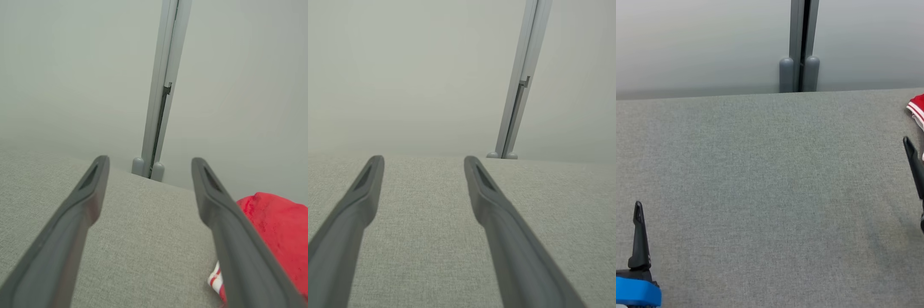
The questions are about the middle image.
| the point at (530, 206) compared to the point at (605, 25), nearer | point at (530, 206) |
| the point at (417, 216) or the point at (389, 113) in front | point at (417, 216) |
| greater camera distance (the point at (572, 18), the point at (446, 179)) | point at (572, 18) |
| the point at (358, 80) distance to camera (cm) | 62.4 |
